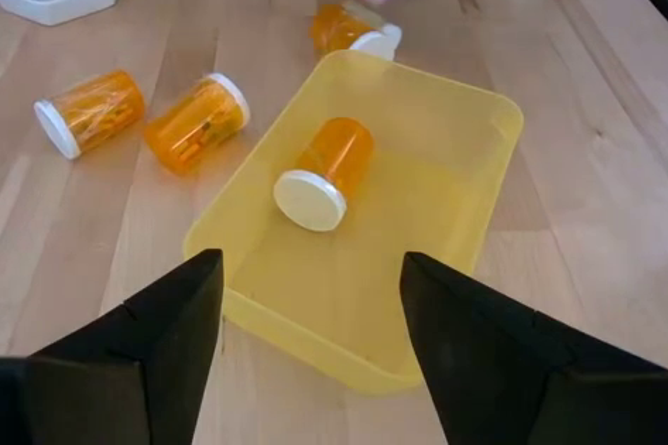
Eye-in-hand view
The white cap at (311, 202) within 200 mm of the fingers' ends? Format: JSON
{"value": true}
The yellow bin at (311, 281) within 300 mm of the fingers' ends? Format: JSON
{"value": true}
